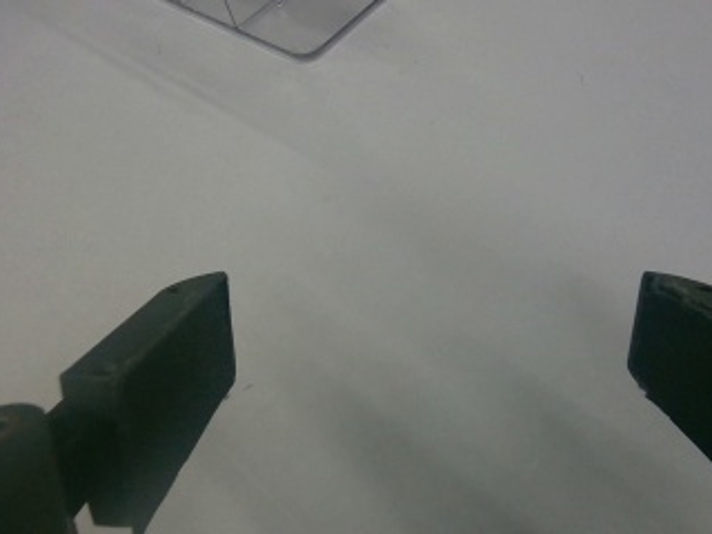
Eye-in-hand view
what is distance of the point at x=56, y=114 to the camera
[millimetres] Approximately 211 millimetres.
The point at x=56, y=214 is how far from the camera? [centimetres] Estimated at 18.2 centimetres.
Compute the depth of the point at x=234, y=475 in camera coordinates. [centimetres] Its depth is about 12.6 centimetres.
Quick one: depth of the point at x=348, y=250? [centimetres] Maybe 15.4 centimetres.
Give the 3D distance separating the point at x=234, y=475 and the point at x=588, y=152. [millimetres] That's roughly 147 millimetres.
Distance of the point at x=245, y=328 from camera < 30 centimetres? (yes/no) yes
